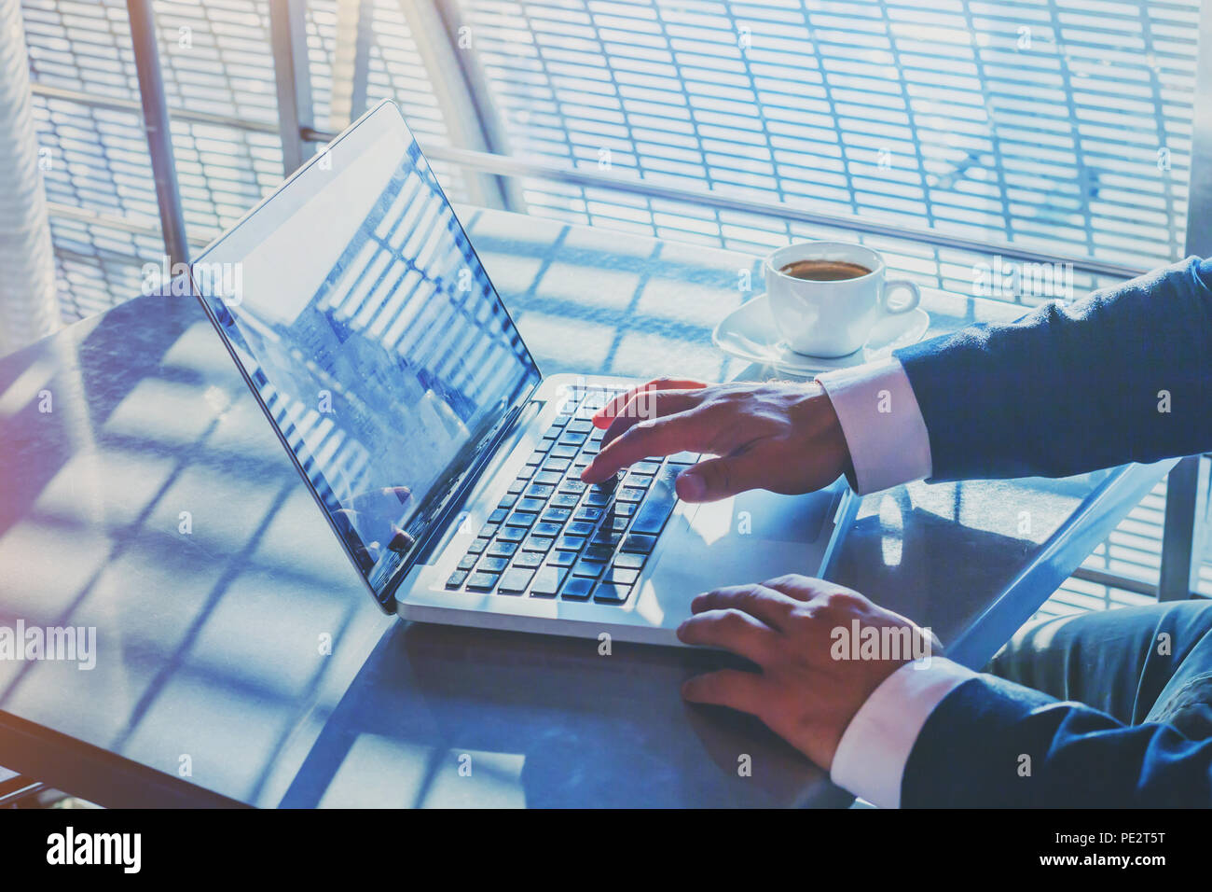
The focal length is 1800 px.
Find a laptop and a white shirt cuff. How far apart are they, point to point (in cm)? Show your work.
Laptop: pixel (461, 418), depth ≈ 110.8 cm
White shirt cuff: pixel (892, 729), depth ≈ 91.0 cm
Difference in the image plane ≈ 28.3 cm
Depth difference = 110.8 − 91.0 = 19.8 cm
Total distance = √(difference in the image plane² + depth difference²) = √(28.3² + 19.8²) = 34.5 cm
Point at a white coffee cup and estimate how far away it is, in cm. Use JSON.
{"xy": [832, 299], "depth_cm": 120.8}
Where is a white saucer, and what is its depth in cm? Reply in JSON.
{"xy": [775, 351], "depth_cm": 125.2}
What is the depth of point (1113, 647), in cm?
121.7
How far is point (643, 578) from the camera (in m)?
0.99
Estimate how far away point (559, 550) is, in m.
1.02
